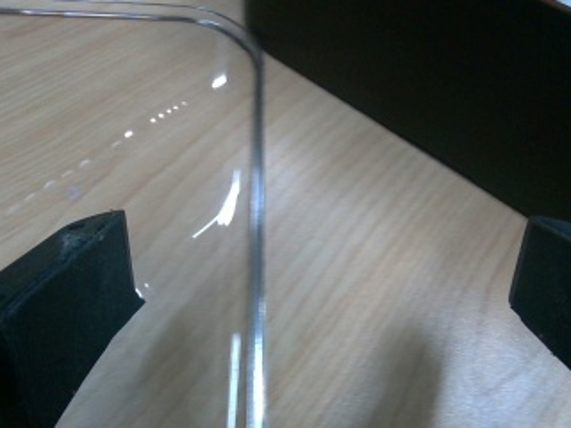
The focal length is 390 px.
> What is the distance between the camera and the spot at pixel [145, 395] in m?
0.100
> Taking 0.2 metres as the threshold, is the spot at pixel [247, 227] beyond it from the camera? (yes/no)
No.
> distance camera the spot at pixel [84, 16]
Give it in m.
0.180
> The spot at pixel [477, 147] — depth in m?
0.131
